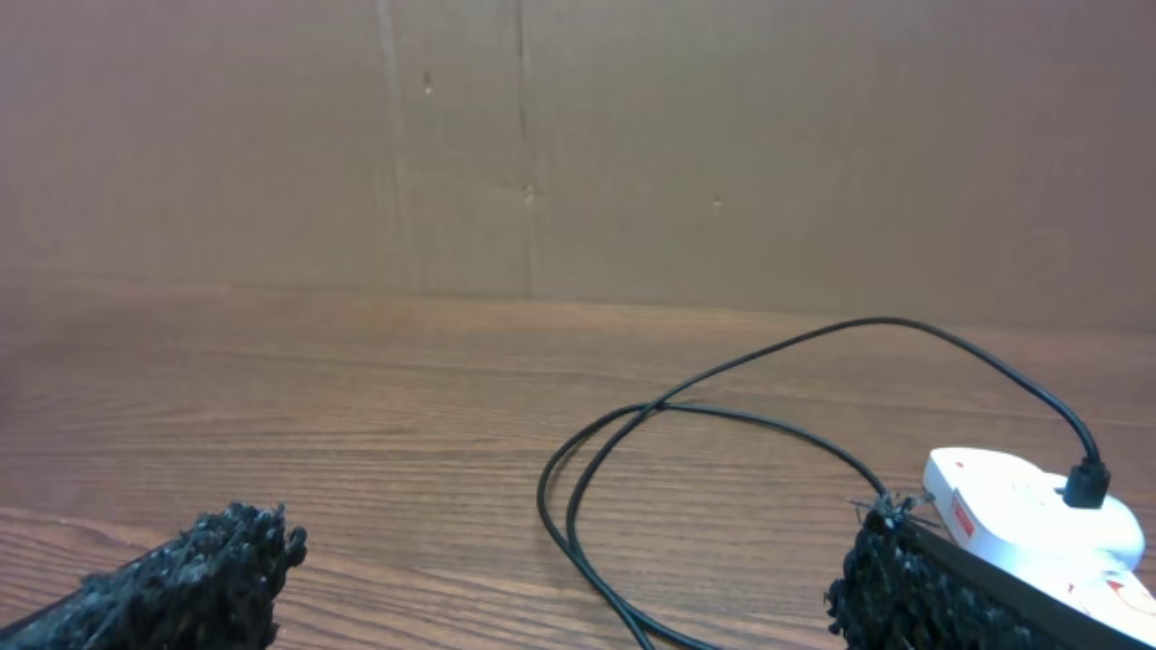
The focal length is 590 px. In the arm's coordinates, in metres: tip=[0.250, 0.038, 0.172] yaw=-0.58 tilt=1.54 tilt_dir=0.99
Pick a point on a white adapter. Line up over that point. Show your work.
White adapter: pixel (1066, 547)
Where the gripper would land: below the image
Gap right in the image ≈ 0.215 m
Gap up in the image ≈ 0.118 m
Image right, in the arm's axes = (cos(yaw), sin(yaw)) = (cos(-0.58), sin(-0.58)) = (0.836, -0.548)
Image up, in the arm's axes = (-sin(yaw), cos(yaw)) = (0.548, 0.836)
Move = gap right · image right + gap up · image up = 0.215 · (0.836, -0.548) + 0.118 · (0.548, 0.836) = (0.244, -0.019) m
Goal = tip + move = (0.250, 0.038) + (0.244, -0.019) = (0.494, 0.019) m
Length of the move = √(0.244² + (-0.019)²) = 0.245 m
Lined up before the move (within 0.02 m)? 0.245 ≥ 0.02, so no
